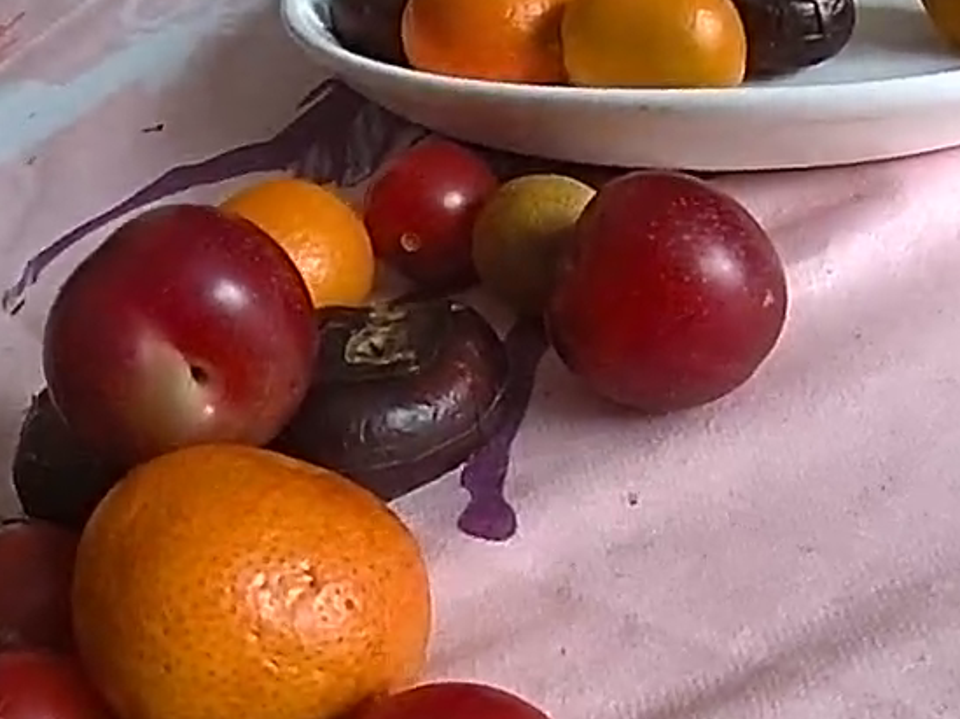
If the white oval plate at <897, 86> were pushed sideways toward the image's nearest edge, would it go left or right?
Right.
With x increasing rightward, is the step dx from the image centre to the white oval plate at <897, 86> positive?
Yes.
